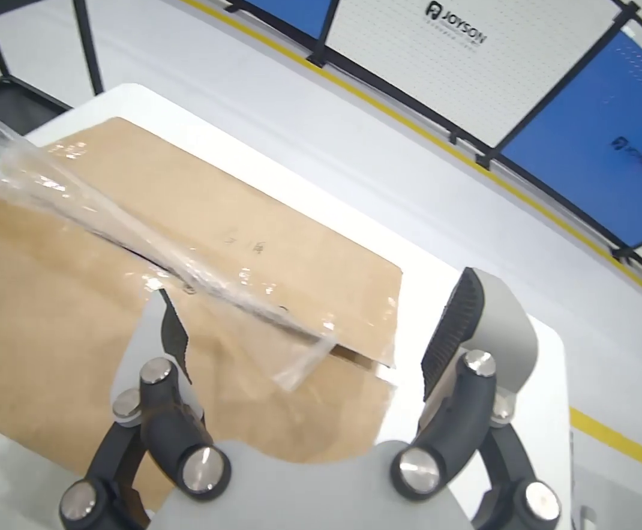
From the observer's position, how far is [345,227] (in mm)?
512

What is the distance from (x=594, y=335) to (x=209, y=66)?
2.85 m

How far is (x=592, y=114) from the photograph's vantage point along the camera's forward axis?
1705 millimetres

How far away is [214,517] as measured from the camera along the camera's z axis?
0.05 metres

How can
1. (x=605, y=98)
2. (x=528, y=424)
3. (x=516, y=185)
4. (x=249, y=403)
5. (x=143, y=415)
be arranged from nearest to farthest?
1. (x=143, y=415)
2. (x=249, y=403)
3. (x=528, y=424)
4. (x=605, y=98)
5. (x=516, y=185)

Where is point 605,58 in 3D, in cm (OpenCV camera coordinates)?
(164.6, -118.9, 147.2)

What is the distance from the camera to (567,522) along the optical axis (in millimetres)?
394

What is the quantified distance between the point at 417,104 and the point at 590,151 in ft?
4.08

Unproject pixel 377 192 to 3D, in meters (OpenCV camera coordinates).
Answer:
(0.303, -0.383, 1.608)

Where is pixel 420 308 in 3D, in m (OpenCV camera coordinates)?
(0.164, 0.079, 0.487)

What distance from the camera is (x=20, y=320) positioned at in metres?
0.16

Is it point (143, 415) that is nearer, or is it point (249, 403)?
point (143, 415)

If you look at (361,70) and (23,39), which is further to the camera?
(361,70)

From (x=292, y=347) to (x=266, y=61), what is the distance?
2189 mm

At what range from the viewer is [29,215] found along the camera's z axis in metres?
0.17

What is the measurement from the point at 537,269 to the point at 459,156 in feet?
3.15

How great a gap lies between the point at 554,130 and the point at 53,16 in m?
3.11

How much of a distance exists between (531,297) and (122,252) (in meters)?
2.01

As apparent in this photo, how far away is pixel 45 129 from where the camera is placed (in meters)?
0.40

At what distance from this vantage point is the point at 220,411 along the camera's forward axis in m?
0.18

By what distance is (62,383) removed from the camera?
15.5cm

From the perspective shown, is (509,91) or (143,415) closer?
(143,415)

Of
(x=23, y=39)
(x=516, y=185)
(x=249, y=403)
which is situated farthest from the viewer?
(x=516, y=185)
